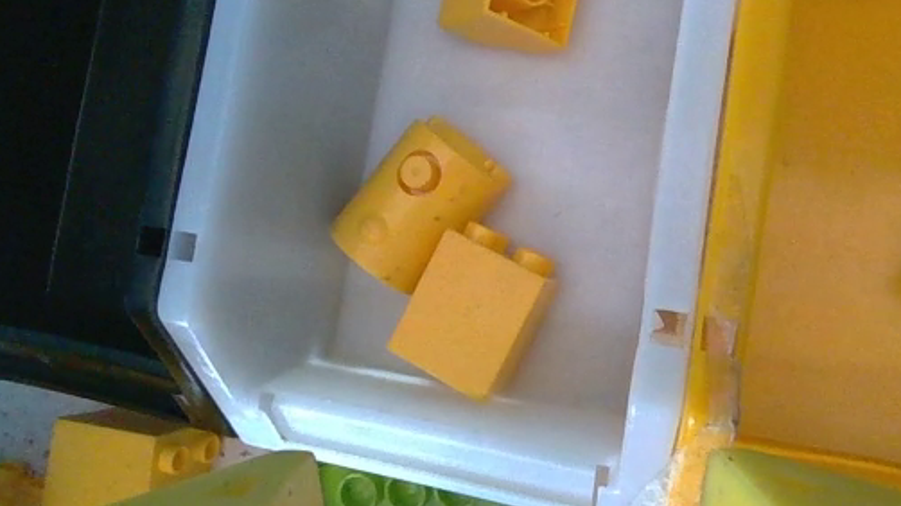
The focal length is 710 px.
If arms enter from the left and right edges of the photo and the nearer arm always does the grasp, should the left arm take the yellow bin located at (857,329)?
no
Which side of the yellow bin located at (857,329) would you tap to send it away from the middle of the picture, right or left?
left
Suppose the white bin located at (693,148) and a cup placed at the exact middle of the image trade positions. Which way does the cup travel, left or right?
right
